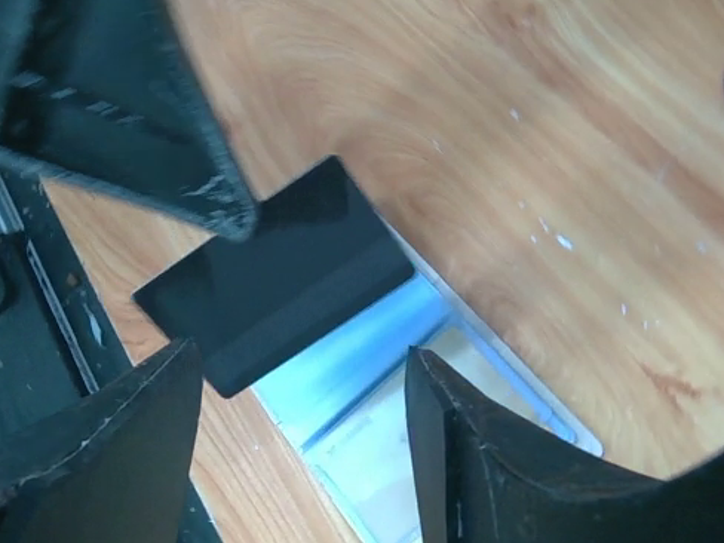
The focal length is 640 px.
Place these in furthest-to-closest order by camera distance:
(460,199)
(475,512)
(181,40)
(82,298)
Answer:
1. (82,298)
2. (460,199)
3. (181,40)
4. (475,512)

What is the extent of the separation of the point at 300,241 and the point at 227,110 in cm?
18.8

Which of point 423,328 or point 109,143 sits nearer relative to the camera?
point 109,143

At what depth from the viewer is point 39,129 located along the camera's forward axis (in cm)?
17.9

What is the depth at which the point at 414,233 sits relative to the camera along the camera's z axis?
1.029ft

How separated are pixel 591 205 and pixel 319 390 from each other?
0.15 m

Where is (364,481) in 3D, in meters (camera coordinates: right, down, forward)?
(0.001, 0.091, 0.276)

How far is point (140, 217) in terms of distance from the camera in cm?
36.8

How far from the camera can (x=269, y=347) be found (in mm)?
216

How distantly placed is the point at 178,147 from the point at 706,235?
8.59 inches

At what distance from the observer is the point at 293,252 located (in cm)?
21.3

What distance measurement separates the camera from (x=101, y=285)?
0.36m

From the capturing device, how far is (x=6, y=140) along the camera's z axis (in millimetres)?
173

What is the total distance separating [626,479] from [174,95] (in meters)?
0.16

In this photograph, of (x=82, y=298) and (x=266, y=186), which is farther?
(x=82, y=298)

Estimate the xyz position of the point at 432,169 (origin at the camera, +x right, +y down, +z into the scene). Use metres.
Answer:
(0.035, -0.050, 0.320)

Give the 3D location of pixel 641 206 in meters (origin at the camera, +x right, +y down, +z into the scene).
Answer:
(0.122, -0.028, 0.286)

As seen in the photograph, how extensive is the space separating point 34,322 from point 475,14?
0.30 m

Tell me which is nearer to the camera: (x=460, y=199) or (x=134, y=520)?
(x=134, y=520)

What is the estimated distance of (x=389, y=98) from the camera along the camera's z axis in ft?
1.11

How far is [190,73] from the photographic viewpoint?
7.14 inches

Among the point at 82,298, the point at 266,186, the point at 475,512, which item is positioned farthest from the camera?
the point at 82,298

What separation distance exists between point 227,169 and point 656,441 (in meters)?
0.20
